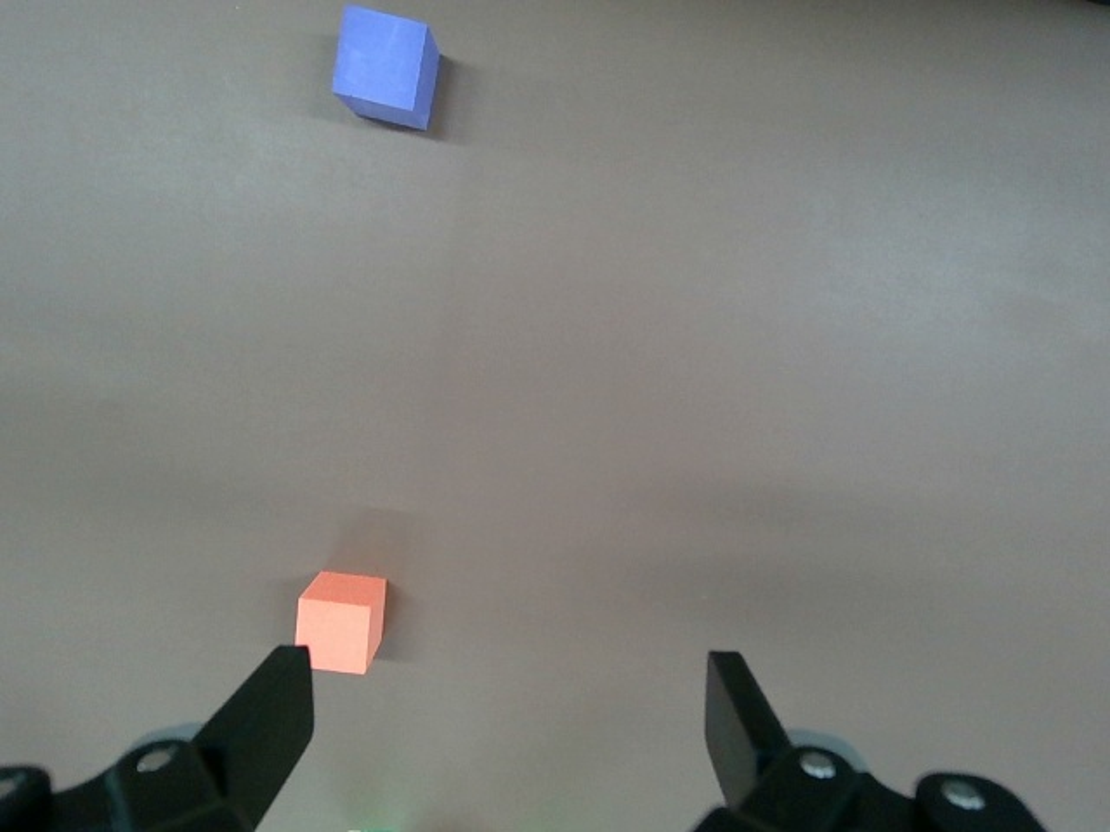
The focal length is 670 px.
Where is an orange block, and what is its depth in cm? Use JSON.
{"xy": [340, 607], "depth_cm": 55.5}
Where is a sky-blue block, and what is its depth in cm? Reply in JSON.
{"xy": [387, 59], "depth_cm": 48.0}
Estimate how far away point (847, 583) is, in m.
0.629
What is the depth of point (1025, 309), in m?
0.586
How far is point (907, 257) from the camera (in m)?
0.574
